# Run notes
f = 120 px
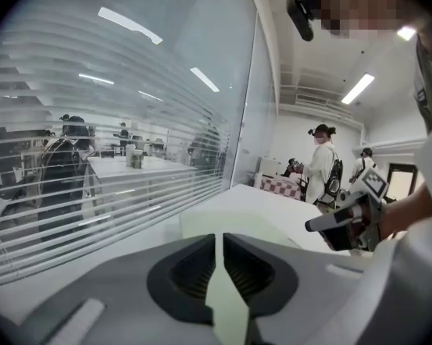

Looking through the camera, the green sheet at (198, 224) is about 24 centimetres away.
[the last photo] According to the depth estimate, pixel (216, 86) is 41 centimetres from the camera.
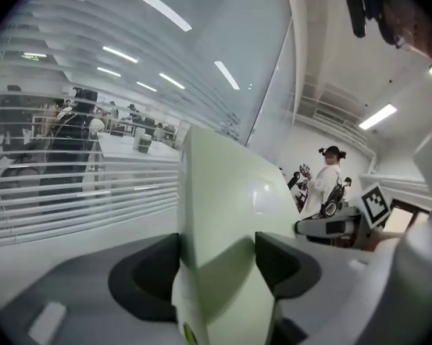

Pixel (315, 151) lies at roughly 296 centimetres from the camera.
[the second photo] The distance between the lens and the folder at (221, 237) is 8 centimetres.
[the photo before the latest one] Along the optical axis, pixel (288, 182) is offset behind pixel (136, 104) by 125 centimetres.
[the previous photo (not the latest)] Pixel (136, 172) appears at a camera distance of 24 centimetres.
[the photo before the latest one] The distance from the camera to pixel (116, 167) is 20 centimetres.
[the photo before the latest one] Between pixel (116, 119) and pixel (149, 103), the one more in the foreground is pixel (116, 119).
